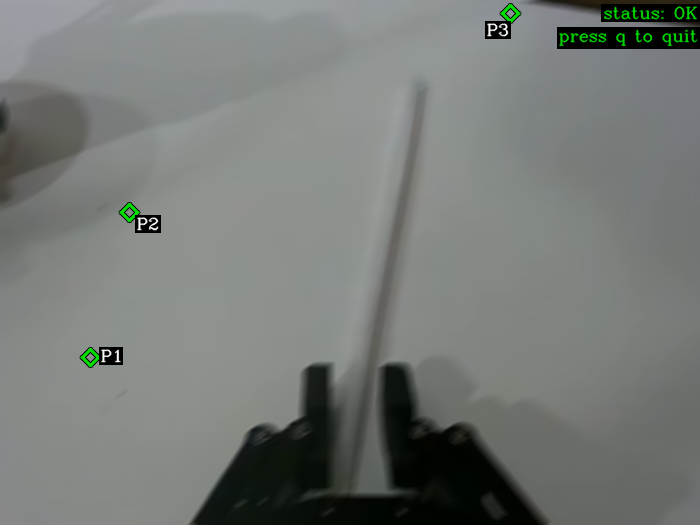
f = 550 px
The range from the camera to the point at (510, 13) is 31.9 centimeters.
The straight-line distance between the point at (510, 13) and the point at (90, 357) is 28.5 centimeters.
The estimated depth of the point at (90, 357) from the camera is 18.4 centimeters.
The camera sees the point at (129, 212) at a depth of 22.3 centimeters.
